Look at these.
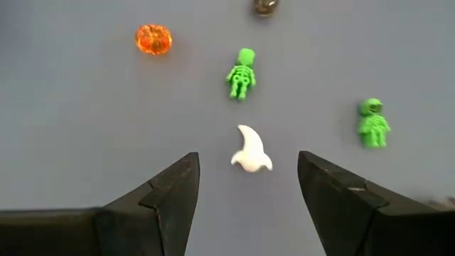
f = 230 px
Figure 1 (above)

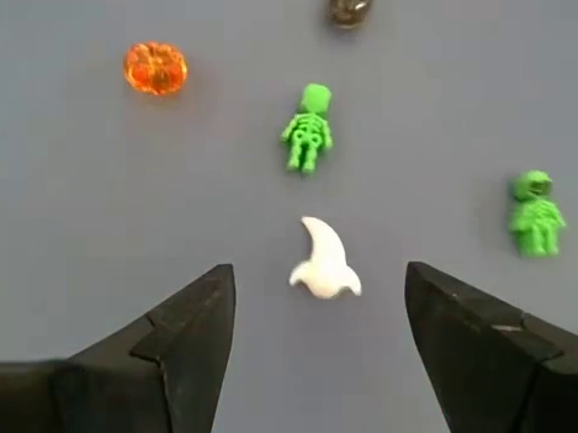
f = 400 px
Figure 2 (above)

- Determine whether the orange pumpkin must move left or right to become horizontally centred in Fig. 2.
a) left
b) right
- b
